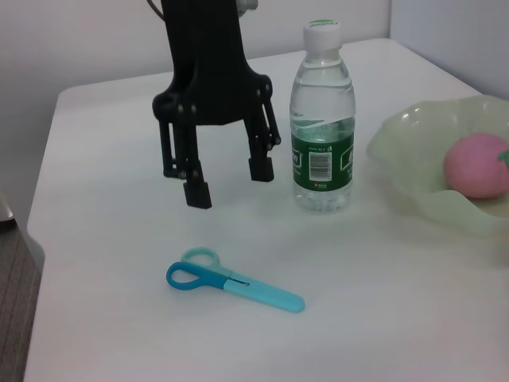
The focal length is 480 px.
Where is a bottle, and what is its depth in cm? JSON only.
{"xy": [321, 120], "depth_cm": 42.5}
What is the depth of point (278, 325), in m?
0.371
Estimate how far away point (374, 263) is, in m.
0.420
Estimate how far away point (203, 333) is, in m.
0.371
